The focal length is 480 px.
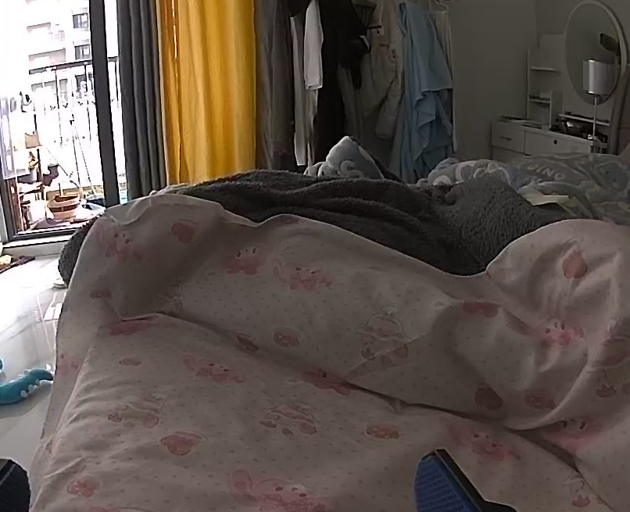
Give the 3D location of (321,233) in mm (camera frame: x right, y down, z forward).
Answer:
(8, -28, 588)

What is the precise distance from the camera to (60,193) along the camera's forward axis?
10.042ft

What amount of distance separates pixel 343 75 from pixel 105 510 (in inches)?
78.20

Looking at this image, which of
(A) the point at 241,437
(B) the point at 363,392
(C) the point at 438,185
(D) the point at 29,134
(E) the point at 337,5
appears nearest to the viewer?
(A) the point at 241,437

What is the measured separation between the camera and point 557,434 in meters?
0.361

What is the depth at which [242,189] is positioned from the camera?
0.627 meters

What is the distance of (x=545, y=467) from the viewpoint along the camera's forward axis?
352 mm

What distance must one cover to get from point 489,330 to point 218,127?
1.908 meters

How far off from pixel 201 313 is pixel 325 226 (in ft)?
0.606

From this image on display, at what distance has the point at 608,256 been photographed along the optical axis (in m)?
0.328

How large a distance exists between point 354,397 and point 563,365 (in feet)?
0.674

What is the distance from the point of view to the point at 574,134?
2.118 m

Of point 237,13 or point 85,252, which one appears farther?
point 237,13

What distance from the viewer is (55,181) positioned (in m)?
3.087

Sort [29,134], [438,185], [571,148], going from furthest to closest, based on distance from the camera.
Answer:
[29,134] > [571,148] > [438,185]

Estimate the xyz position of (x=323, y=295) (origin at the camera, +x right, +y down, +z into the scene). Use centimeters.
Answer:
(1.0, 4.1, 50.4)

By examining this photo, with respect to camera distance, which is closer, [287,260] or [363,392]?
[363,392]

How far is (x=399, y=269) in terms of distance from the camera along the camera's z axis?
54.3cm

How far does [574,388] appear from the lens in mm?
336

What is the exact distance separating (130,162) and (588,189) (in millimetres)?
1816

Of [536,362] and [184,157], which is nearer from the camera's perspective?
[536,362]

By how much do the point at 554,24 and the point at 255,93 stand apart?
180.0cm

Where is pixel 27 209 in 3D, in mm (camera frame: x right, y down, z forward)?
(-1758, -336, 2602)
